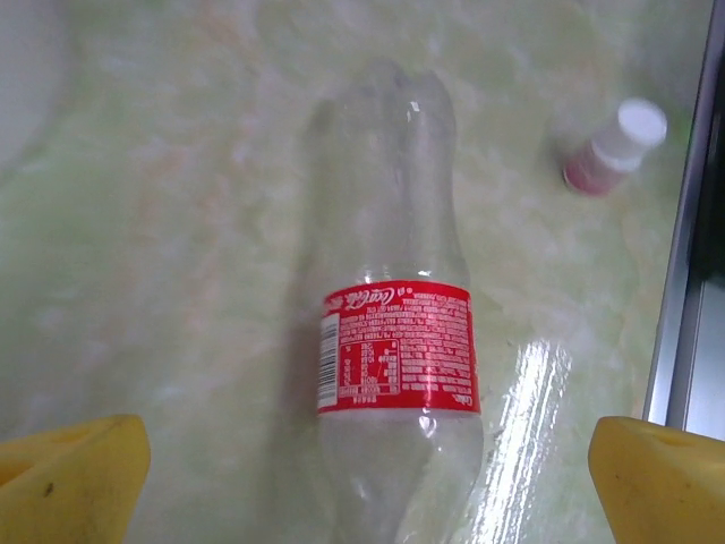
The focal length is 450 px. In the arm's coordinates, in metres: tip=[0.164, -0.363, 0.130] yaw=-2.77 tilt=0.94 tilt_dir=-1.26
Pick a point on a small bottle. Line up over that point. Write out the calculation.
Small bottle: pixel (613, 153)
Where the gripper would land: (347, 443)
Gap right in the image ≈ 0.131 m
Gap up in the image ≈ 0.138 m
Image right, in the arm's axes = (cos(yaw), sin(yaw)) = (cos(-2.77), sin(-2.77)) = (-0.932, -0.363)
Image up, in the arm's axes = (-sin(yaw), cos(yaw)) = (0.363, -0.932)
Move = gap right × image right + gap up × image up = 0.131 × (-0.932, -0.363) + 0.138 × (0.363, -0.932) = (-0.072, -0.176) m
New position = tip + move = (0.164, -0.363) + (-0.072, -0.176) = (0.092, -0.539) m
Length of the move = √((-0.072)² + (-0.176)²) = 0.190 m
Lined up to begin with (within 0.02 m)? 0.190 ≥ 0.02, so no
